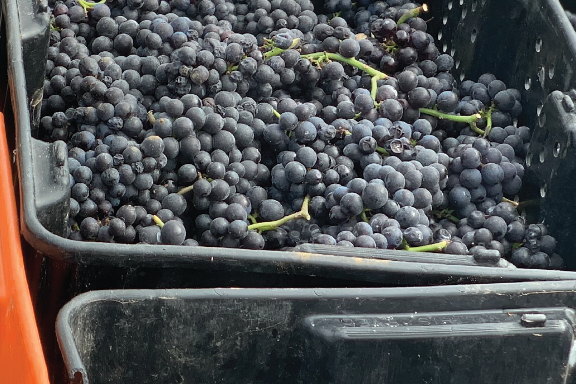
### I want to know how far the grape stem at <348, 61> is from the camera. [meters] Digits only.
1.2

